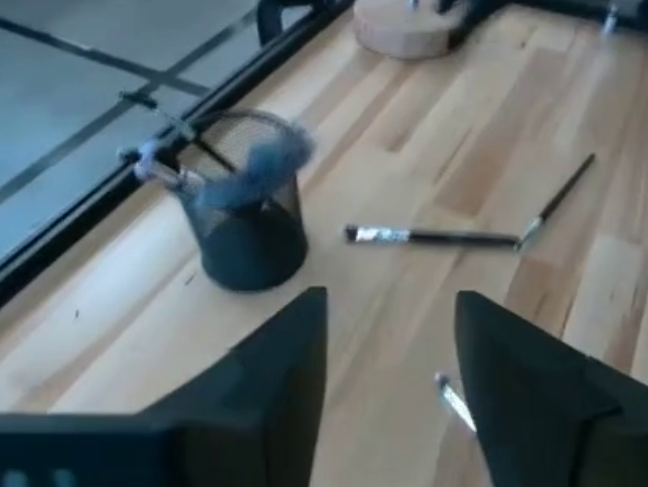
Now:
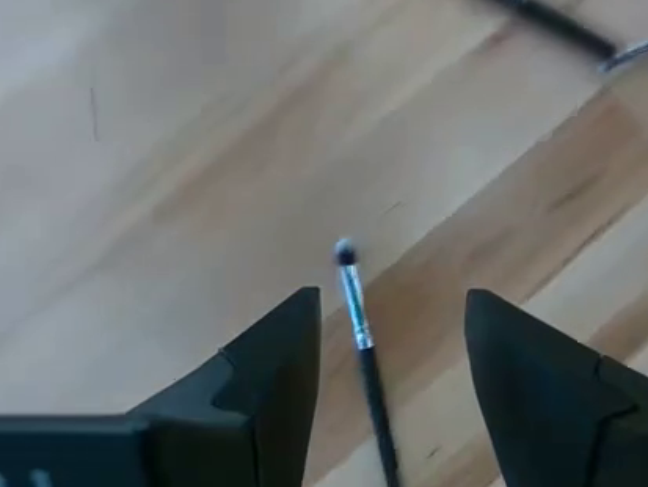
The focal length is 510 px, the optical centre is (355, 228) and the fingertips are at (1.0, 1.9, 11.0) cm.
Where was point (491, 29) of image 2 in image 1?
[455, 254]
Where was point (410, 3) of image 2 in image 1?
[413, 259]
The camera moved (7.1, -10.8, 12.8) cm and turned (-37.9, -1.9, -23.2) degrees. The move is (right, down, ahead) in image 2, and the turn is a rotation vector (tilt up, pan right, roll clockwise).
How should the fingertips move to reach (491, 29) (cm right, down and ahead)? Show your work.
Match in image 1: (455, 254)
Lens distortion: small
Corrected for the turn = (455, 254) rotated by (37.9, 1.9, 23.2) degrees = (549, -63)
Shift in y = -63 - 29 = -92 px
Pixels from centre = -63 - 228 = -291 px
Depth = (focal length * move down - pixels from centre * move ahead) / shift = (510 * (-10.8) - (-291) * 12.8) / (-92) = (-5508 - (-3724.8)) / (-92) = -1783.2 / (-92) = 19.4 cm
Right of the camera = (x - centre x) * depth / focal length = (491 - 355) * 19.4 / 510 = 5.2 cm
Down from the camera = (y - centre y) * depth / focal length = (29 - 228) * 19.4 / 510 = -7.6 cm
From the fingertips = (right, down, depth) - fingertips = (5.2, -7.6, 19.4) - (1.0, 1.9, 11.0) = (4.2, -9.5, 8.4) cm
Would the fingertips close on that exact spot? no
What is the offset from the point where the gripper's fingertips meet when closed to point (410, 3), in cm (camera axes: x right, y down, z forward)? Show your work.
Match in image 1: (413, 259)
Lens distortion: small
Corrected for the turn = (413, 259) rotated by (37.9, 1.9, 23.2) degrees = (501, -79)
Shift in x = 501 - 410 = 91 px
Pixels from centre = 501 - 355 = 146 px
Depth = (focal length * move right - pixels from centre * move ahead) / shift = (510 * 7.1 - 146 * 12.8) / 91 = (3621 - 1868.8) / 91 = 1752.2 / 91 = 19.3 cm
Right of the camera = (x - centre x) * depth / focal length = (410 - 355) * 19.3 / 510 = 2.1 cm
Down from the camera = (y - centre y) * depth / focal length = (3 - 228) * 19.3 / 510 = -8.5 cm
From the fingertips = (right, down, depth) - fingertips = (2.1, -8.5, 19.3) - (1.0, 1.9, 11.0) = (1.1, -10.4, 8.3) cm
Would the fingertips close on that exact spot? no
